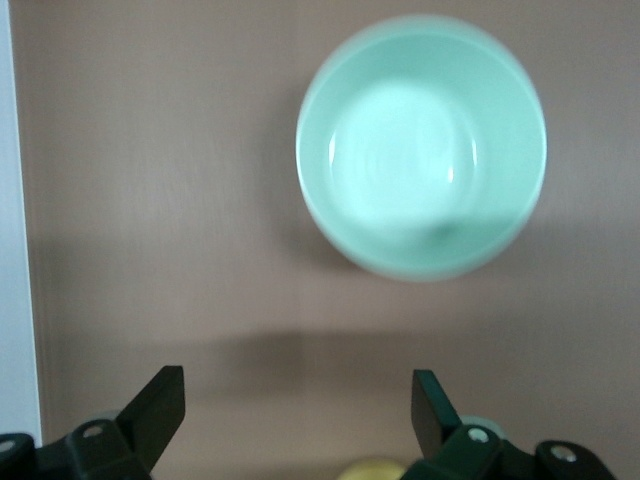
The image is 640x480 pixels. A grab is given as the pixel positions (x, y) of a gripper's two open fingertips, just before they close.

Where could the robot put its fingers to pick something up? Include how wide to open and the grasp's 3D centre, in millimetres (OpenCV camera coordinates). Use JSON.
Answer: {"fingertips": [[456, 152], [515, 59]], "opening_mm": 61, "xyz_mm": [92, -78, 217]}

